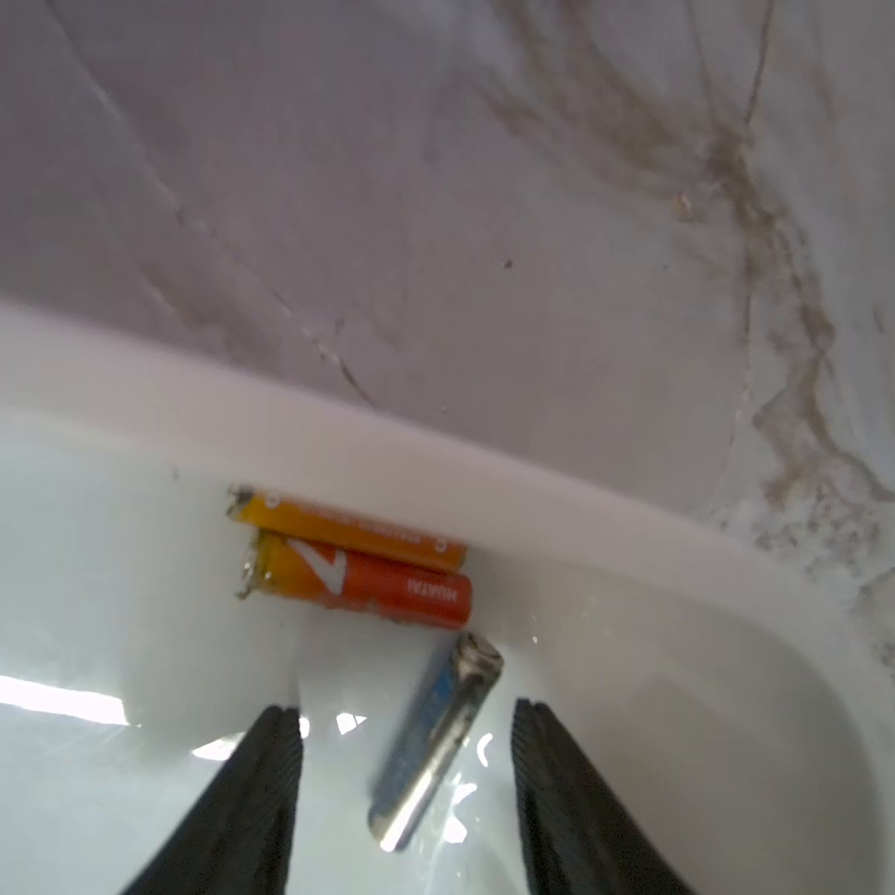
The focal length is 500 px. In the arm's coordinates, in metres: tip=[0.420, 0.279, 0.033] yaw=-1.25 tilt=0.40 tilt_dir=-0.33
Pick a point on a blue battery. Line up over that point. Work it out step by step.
Blue battery: at (436, 743)
Going straight down, the gripper lands at: (399, 694)
Error right in the image ≈ 0.009 m
Error up in the image ≈ -0.012 m
Image right, in the arm's axes = (cos(yaw), sin(yaw)) = (cos(-1.25), sin(-1.25)) = (0.315, -0.949)
Image up, in the arm's axes = (-sin(yaw), cos(yaw)) = (0.949, 0.315)
Move = error right × image right + error up × image up = 0.009 × (0.315, -0.949) + (-0.012) × (0.949, 0.315) = (-0.009, -0.012) m
Target = tip + move = (0.420, 0.279) + (-0.009, -0.012) = (0.411, 0.267) m
Length of the move = √((-0.009)² + (-0.012)²) = 0.015 m
Lined up before moving (within 0.02 m)? 0.015 < 0.02, so yes
